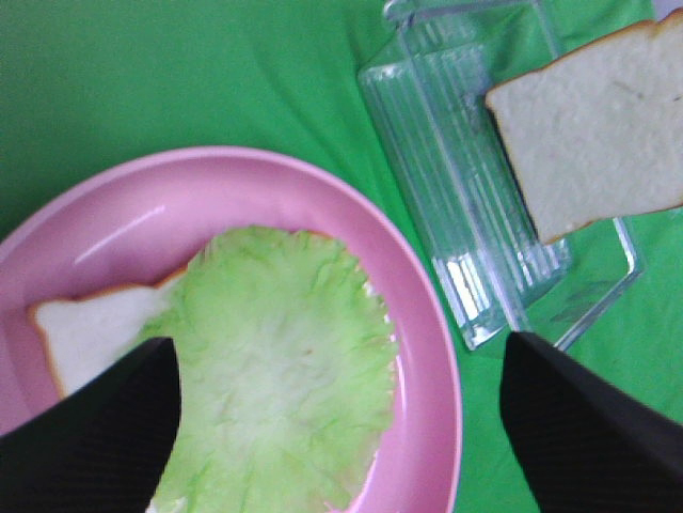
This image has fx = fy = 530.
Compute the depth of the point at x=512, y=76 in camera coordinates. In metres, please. 0.373 metres
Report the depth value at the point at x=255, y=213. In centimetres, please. 22.7 centimetres
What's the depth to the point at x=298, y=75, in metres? 0.269 metres
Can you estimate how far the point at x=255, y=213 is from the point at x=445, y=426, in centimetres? 13.4 centimetres
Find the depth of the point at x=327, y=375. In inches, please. 8.4 inches
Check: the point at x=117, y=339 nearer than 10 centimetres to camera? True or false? false
